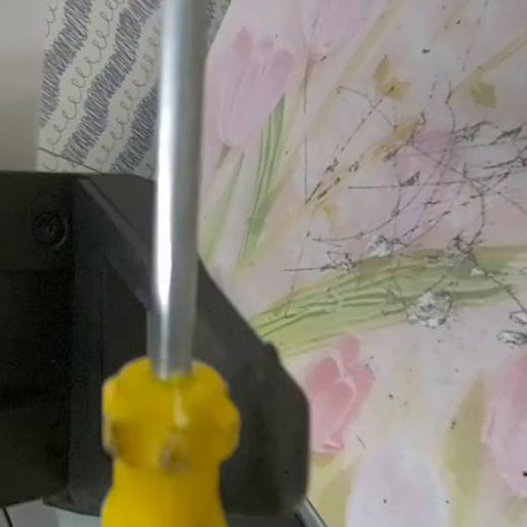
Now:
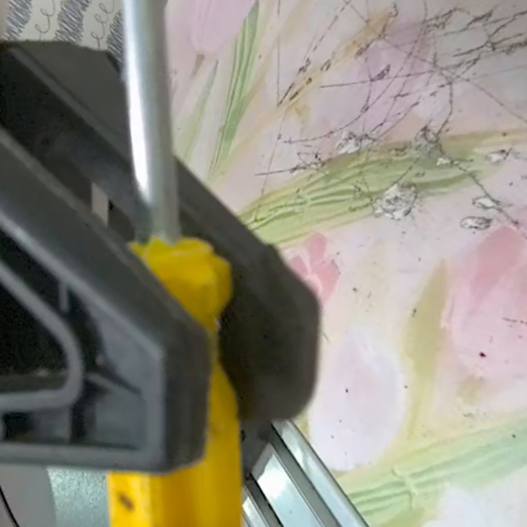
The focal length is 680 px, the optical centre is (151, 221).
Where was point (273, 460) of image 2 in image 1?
out of view
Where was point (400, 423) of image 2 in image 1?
out of view
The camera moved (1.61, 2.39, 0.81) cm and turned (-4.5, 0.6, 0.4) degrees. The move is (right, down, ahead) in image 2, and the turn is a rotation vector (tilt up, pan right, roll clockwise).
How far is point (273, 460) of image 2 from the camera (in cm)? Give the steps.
Same point in image 1: out of view, so can't triangulate
Depth by eye ≈ 38.6 cm
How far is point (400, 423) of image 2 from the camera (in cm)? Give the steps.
Same point in image 1: out of view, so can't triangulate
Depth by eye ≈ 32.2 cm
